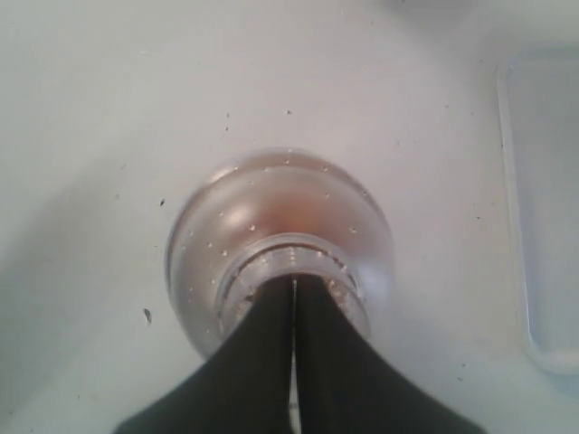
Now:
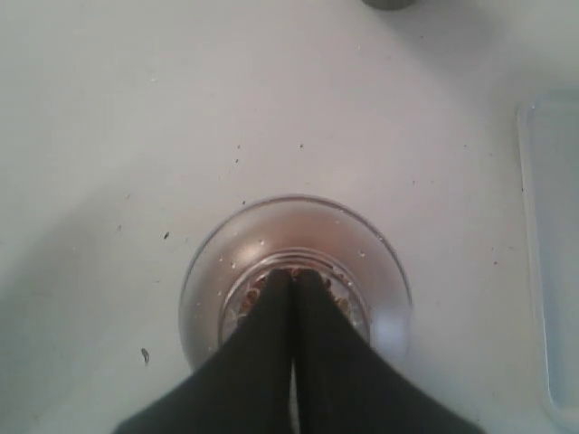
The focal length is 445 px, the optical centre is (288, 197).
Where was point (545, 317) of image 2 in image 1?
[525, 268]
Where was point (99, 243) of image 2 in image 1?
[98, 212]
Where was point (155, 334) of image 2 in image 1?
[155, 296]
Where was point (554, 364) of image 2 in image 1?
[535, 312]
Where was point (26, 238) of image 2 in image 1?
[29, 209]
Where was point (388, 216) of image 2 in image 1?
[373, 177]
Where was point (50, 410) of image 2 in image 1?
[58, 369]
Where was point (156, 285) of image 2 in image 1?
[154, 250]
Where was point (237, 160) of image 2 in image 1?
[227, 129]
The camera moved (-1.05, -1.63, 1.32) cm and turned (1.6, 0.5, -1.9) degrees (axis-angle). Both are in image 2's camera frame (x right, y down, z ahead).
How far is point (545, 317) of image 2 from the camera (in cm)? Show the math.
Match in image 1: (525, 268)
Lens distortion: small
Corrected for the turn = (525, 268) rotated by (-1.6, -0.5, 1.9) degrees = (519, 288)
Shift in y = 288 − 317 = -29 px
Pixels from centre = 288 − 197 = 91 px
Depth = (focal length × move down − pixels from centre × move ahead) ÷ shift = (445 × (-1.63) − 91 × 1.32) ÷ (-29) = (-725.35 − 120.12) ÷ (-29) = -845.47 ÷ (-29) = 29.2 cm
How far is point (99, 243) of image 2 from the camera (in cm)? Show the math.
Match in image 1: (98, 212)
Lens distortion: small
Corrected for the turn = (98, 212) rotated by (-1.6, -0.5, 1.9) degrees = (93, 218)
Shift in y = 218 − 243 = -25 px
Pixels from centre = 218 − 197 = 21 px
Depth = (focal length × move down − pixels from centre × move ahead) ÷ shift = (445 × (-1.63) − 21 × 1.32) ÷ (-25) = (-725.35 − 27.72) ÷ (-25) = -753.07 ÷ (-25) = 30.1 cm
